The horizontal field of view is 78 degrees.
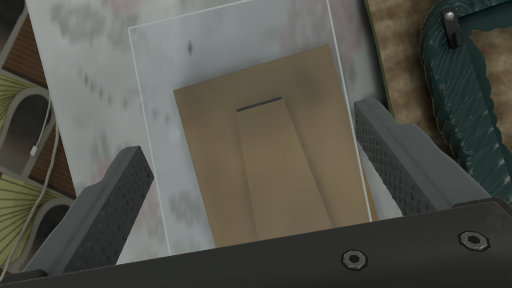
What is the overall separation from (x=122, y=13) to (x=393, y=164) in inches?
7.63

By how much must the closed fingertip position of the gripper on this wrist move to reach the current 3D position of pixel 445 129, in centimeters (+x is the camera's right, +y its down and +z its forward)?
(10.3, -0.6, 1.3)

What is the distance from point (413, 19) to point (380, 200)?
108mm

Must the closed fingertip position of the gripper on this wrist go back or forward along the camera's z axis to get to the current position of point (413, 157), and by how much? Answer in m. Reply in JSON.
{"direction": "back", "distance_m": 0.054}

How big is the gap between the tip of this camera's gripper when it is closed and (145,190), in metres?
0.054

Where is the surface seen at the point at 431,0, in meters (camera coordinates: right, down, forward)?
(0.101, -0.082, 0.182)

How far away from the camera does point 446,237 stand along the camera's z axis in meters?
0.057

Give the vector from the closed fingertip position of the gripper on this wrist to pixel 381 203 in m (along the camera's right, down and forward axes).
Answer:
(0.081, 0.038, 0.042)

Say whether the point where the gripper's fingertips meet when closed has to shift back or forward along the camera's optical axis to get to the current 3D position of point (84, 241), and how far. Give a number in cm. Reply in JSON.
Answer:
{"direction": "back", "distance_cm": 5.2}

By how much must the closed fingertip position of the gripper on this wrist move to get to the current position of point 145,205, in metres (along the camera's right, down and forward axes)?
(-0.069, 0.042, 0.057)

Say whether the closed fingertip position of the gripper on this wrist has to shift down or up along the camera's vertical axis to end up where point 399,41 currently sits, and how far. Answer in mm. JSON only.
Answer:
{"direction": "up", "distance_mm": 58}

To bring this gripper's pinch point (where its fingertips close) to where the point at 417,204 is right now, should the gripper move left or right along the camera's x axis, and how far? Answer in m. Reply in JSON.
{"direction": "right", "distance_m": 0.051}

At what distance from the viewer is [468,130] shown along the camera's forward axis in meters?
0.161

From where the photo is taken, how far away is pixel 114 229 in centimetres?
11.7

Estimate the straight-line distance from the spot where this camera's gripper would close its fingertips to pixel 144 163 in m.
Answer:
0.051

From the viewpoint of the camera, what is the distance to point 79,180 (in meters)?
0.212

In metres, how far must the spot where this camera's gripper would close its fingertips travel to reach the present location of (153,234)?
0.105

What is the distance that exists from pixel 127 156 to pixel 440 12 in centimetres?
17.0

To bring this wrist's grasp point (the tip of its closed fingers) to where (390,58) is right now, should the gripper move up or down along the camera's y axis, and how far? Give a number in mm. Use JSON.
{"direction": "up", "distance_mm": 48}

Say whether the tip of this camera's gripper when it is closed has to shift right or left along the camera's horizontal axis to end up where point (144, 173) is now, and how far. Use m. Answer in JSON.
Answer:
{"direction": "left", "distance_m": 0.049}
